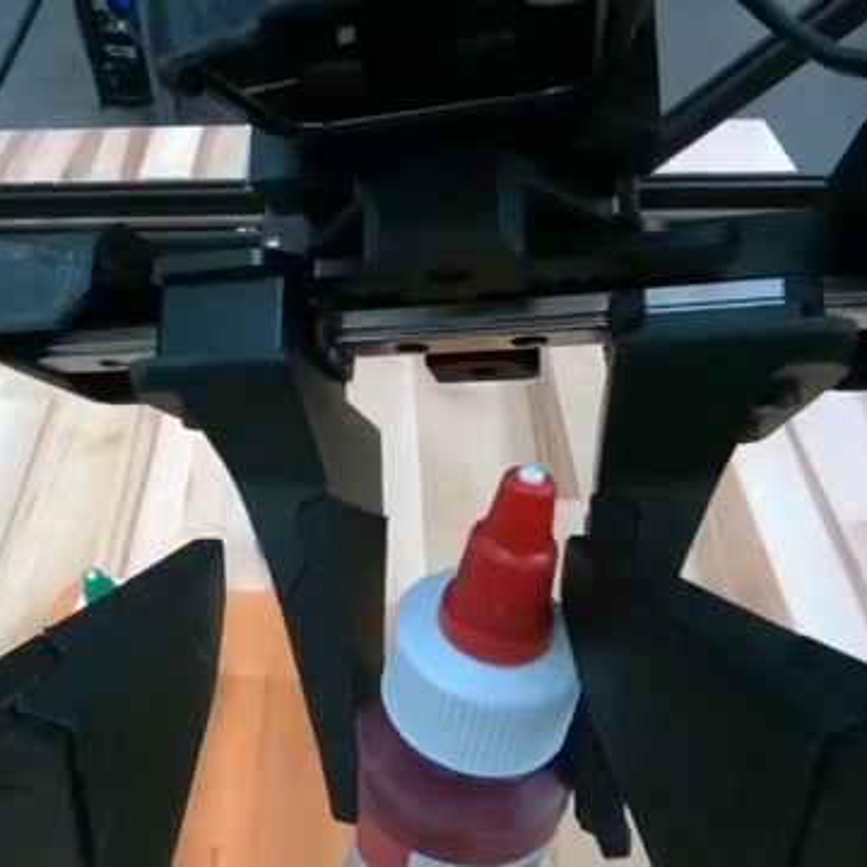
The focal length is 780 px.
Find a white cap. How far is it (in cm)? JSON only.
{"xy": [480, 714], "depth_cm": 9.9}
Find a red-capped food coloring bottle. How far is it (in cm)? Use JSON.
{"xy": [463, 793], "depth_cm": 10.5}
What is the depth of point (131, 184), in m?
0.61
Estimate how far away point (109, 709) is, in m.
0.07
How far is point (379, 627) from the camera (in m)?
0.13
